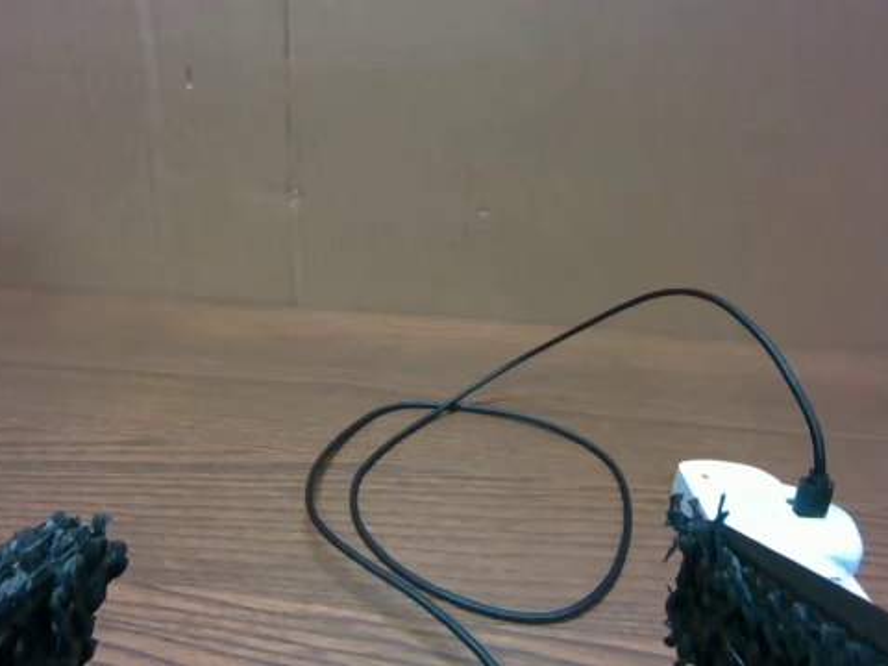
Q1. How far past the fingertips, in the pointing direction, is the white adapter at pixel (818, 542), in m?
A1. Around 0.139 m forward.

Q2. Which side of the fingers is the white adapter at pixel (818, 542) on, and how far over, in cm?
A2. That's 19.4 cm right.

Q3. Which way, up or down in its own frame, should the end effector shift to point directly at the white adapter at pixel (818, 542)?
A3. Move down.

